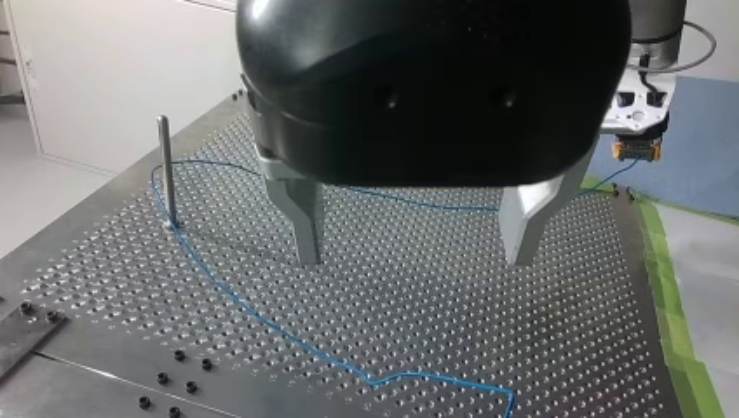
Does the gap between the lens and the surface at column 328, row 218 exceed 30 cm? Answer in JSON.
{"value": true}
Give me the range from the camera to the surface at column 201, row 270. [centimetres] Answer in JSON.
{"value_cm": 65.0}
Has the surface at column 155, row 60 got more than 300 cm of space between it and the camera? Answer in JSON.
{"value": false}
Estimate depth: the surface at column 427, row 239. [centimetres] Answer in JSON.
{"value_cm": 78.2}
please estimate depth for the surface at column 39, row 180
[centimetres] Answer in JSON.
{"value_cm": 185.3}
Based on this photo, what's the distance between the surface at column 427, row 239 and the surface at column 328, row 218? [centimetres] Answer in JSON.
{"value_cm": 15.0}
